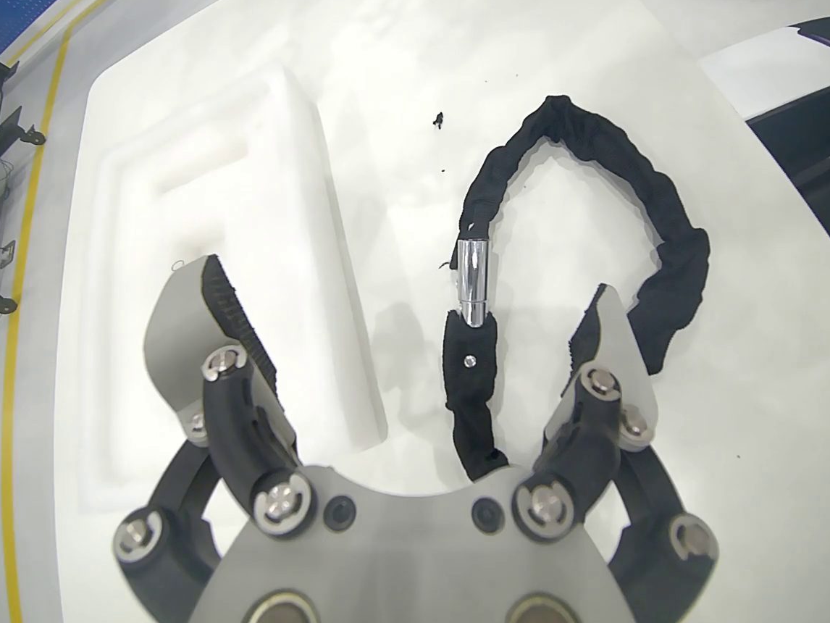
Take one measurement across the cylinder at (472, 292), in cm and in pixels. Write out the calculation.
True span ≈ 4.9 cm
Opposite edges: (472, 239), (472, 327)
Span in pixels = 327 − 239 = 88 px
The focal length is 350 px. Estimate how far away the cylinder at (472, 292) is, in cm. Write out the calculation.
Depth = focal length × true span / span in pixels = 350 × 4.9 / 88 = 19.5 cm
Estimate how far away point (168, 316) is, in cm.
8.8
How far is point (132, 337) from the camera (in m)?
0.247
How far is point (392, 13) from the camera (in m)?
0.327
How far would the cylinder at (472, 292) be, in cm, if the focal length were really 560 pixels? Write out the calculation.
Depth = focal length × true span / span in pixels = 560 × 4.9 / 88 = 31.2 cm
